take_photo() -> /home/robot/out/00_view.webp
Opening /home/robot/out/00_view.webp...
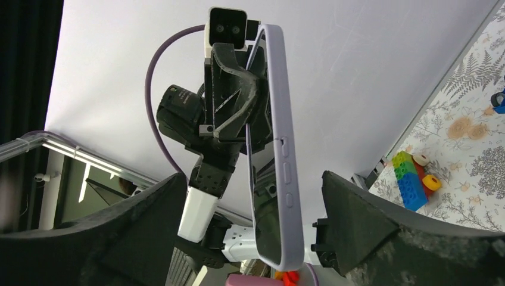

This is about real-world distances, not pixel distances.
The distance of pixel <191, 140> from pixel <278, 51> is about 221mm.
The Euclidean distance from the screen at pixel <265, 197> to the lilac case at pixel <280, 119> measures 48mm.
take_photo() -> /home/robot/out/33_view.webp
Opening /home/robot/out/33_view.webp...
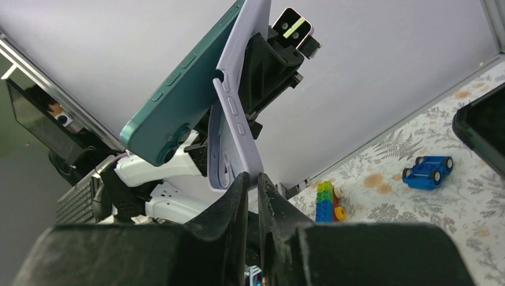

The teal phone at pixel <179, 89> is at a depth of 164mm.
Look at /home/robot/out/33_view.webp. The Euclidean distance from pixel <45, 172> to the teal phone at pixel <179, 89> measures 2433mm.
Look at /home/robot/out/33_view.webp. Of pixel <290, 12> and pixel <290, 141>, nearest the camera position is pixel <290, 12>.
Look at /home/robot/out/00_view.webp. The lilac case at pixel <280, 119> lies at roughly 145mm from the camera.
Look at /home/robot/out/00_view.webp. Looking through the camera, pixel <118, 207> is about 95mm away.
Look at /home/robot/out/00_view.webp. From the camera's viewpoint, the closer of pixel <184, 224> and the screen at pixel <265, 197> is the screen at pixel <265, 197>.
